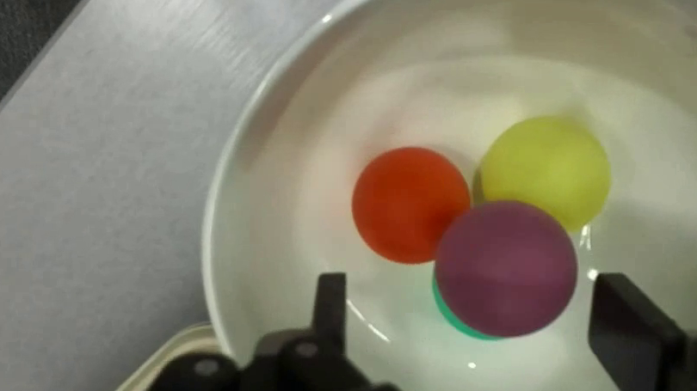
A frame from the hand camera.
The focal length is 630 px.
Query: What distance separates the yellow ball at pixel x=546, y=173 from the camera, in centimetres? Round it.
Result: ~20 cm
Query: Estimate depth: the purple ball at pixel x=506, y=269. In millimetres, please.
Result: ~186 mm
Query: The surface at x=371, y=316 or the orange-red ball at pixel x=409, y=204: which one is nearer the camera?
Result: the orange-red ball at pixel x=409, y=204
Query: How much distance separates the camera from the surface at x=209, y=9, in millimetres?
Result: ~233 mm
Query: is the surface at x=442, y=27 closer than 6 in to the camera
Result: nope
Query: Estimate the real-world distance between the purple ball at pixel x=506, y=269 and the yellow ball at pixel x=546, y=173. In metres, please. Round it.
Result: ~0.04 m
